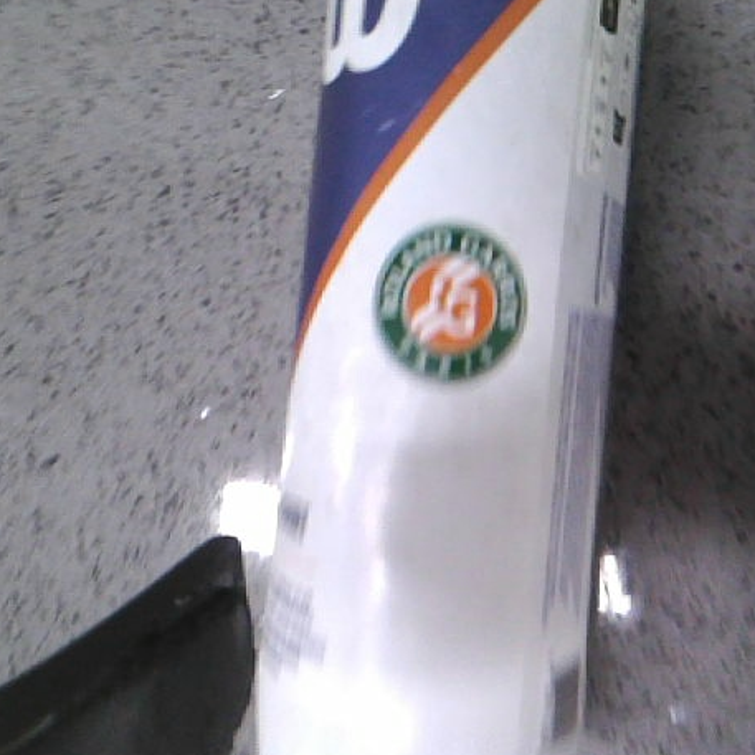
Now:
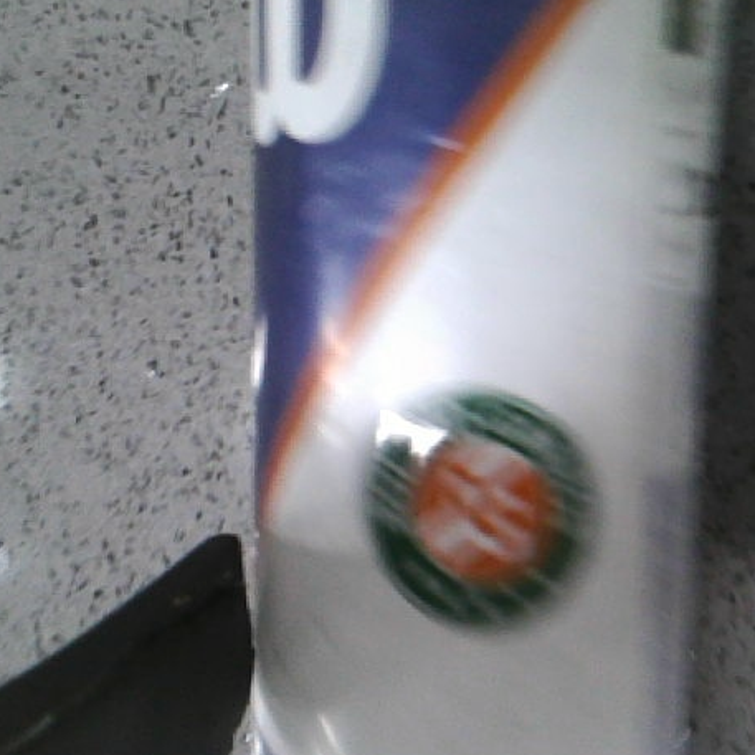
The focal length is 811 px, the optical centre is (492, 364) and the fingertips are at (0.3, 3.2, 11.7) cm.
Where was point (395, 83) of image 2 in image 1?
[431, 34]
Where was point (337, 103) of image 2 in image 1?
[386, 44]
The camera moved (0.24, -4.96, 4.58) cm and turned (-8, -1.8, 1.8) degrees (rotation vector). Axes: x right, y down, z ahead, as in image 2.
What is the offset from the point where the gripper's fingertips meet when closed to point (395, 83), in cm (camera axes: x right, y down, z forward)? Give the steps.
Same point in image 1: (431, 34)
Lens distortion: small
Without the rotation = (431, 34) rotated by (8, 1.8, -1.8) degrees = (440, -104)
Parallax in y = -104 − 83 = -187 px
Pixels from centre = -104 − 364 = -468 px
Depth = (focal length × move down − pixels from centre × move ahead) ÷ parallax = (811 × (-4.96) − (-468) × 4.58) ÷ (-187) = (-4022.56 − (-2143.44)) ÷ (-187) = -1879.12 ÷ (-187) = 10.0 cm
Right of the camera = (x − centre x) × depth ÷ focal length = (395 − 492) × 10.0 ÷ 811 = -1.2 cm
Down from the camera = (y − centre y) × depth ÷ focal length = (83 − 364) × 10.0 ÷ 811 = -3.5 cm
Offset = (right, down, depth) − fingertips = (-1.2, -3.5, 10.0) − (0.3, 3.2, 11.7) = (-1.5, -6.7, -1.7) cm
Would the fingertips close on that exact spot? no
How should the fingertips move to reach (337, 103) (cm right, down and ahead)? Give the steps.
Same point in image 1: (386, 44)
Lens distortion: small
Without the rotation = (386, 44) rotated by (8, 1.8, -1.8) degrees = (393, -90)
Parallax in y = -90 − 103 = -193 px
Pixels from centre = -90 − 364 = -454 px
Depth = (focal length × move down − pixels from centre × move ahead) ÷ parallax = (811 × (-4.96) − (-454) × 4.58) ÷ (-193) = (-4022.56 − (-2079.32)) ÷ (-193) = -1943.24 ÷ (-193) = 10.1 cm
Right of the camera = (x − centre x) × depth ÷ focal length = (337 − 492) × 10.1 ÷ 811 = -1.9 cm
Down from the camera = (y − centre y) × depth ÷ focal length = (103 − 364) × 10.1 ÷ 811 = -3.3 cm
Offset = (right, down, depth) − fingertips = (-1.9, -3.3, 10.1) − (0.3, 3.2, 11.7) = (-2.2, -6.5, -1.6) cm
Would the fingertips close on that exact spot? no
